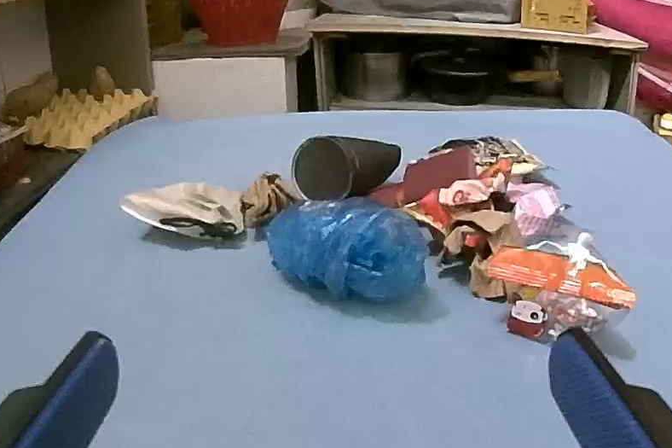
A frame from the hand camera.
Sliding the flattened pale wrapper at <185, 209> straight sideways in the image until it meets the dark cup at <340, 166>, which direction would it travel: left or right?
Right.
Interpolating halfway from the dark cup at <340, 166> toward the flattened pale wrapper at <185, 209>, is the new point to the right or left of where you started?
Left.
